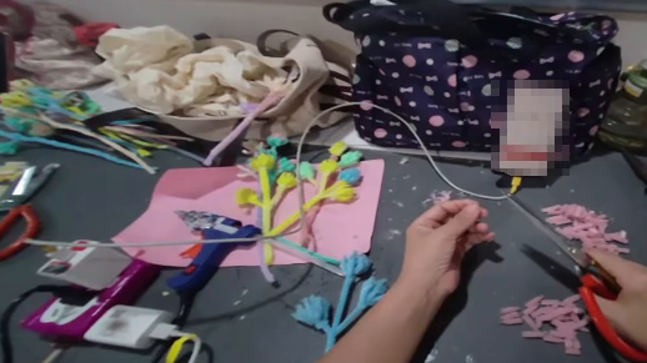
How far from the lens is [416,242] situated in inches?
15.41

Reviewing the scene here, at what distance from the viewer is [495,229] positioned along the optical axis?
0.454 meters

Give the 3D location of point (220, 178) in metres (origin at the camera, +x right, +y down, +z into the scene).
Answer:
(-0.130, -0.007, 0.643)

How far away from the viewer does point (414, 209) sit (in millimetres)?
516

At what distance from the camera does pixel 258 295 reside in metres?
0.485

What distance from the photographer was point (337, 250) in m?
0.504

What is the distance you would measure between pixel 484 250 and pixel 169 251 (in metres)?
0.365

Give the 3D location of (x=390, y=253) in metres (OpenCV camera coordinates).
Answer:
(0.078, 0.113, 0.477)

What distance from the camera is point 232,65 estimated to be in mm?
672

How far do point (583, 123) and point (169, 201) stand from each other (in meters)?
0.571

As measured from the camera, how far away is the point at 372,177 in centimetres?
58.1

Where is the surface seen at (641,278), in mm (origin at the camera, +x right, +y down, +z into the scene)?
(255, 112, 268)

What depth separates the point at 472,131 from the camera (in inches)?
19.38

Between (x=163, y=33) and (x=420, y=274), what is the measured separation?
61.7 cm

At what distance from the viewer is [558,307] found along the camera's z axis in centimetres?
35.3
